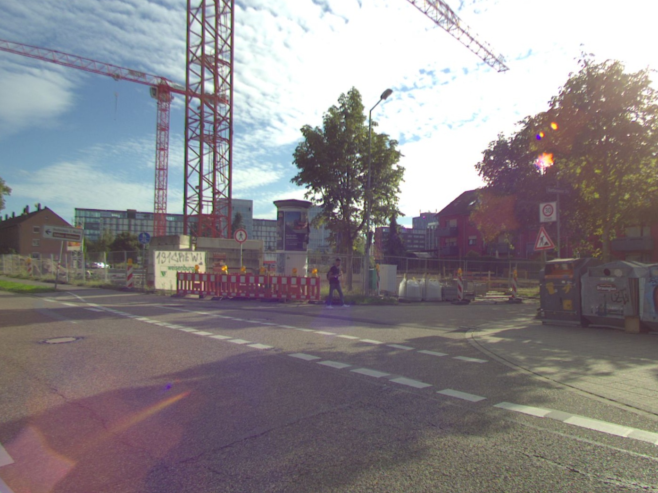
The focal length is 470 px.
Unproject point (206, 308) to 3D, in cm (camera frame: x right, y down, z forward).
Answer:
(-391, 195, 1546)

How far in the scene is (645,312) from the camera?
10.1 metres

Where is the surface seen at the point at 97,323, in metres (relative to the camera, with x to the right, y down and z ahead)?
(-5.18, 1.68, 10.99)

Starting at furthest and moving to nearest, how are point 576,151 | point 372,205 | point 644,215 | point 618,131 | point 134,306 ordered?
point 372,205, point 134,306, point 576,151, point 644,215, point 618,131

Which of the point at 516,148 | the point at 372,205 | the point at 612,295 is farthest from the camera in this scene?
the point at 516,148

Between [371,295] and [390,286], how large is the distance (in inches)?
64.8

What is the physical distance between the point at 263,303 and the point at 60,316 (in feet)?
24.0

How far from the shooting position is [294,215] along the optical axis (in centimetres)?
2029

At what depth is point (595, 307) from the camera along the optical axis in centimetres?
1126

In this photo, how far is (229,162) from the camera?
28431 mm

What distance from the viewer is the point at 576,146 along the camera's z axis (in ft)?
43.8

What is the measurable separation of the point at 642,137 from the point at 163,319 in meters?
13.4

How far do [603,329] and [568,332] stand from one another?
1.43 meters

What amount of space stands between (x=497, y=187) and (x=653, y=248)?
92.4ft

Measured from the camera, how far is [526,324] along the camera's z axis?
12.3 metres

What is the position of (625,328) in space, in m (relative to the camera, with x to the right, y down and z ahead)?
(7.09, 1.90, 10.78)

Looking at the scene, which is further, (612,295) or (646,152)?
(646,152)

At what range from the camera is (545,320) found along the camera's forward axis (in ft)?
44.5

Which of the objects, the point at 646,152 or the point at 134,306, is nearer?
the point at 646,152

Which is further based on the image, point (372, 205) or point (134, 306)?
point (372, 205)

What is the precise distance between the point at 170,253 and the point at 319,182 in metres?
7.60

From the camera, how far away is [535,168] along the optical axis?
24.4m

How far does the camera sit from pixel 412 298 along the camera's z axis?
71.5 feet
